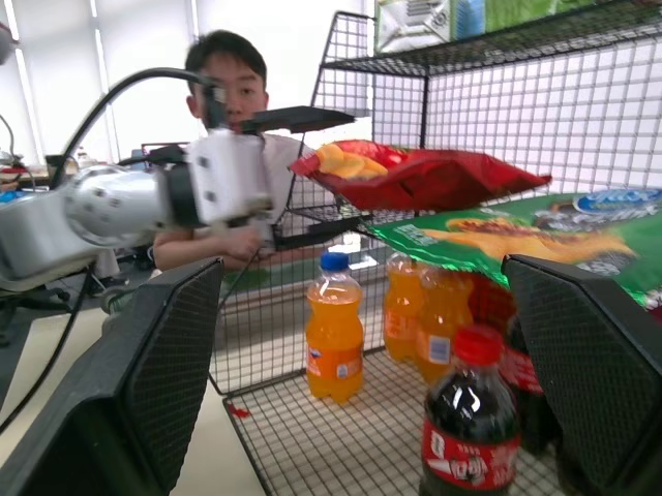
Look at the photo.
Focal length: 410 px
From the viewpoint of this shot, is the point at (426, 438) under 140 millimetres away? (Y/N) N
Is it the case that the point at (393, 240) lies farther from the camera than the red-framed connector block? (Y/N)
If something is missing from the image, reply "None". None
